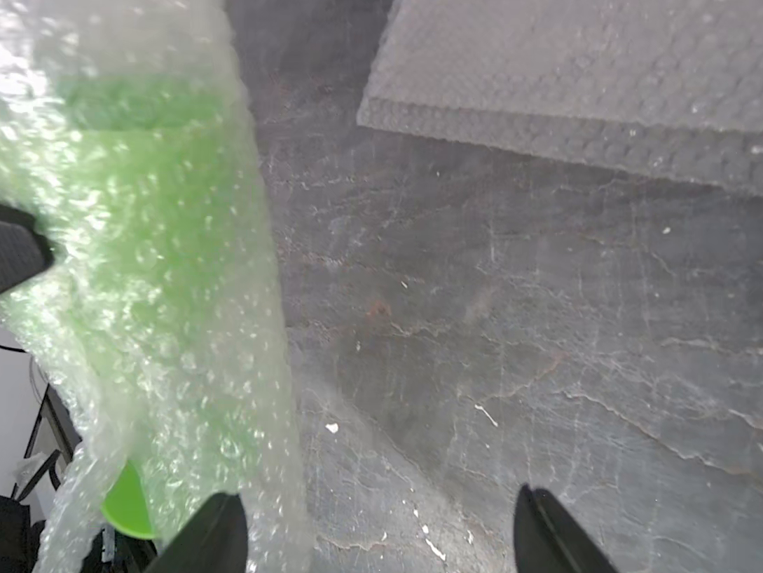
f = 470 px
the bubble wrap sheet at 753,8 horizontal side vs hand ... right
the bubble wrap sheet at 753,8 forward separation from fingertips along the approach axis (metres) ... 0.17
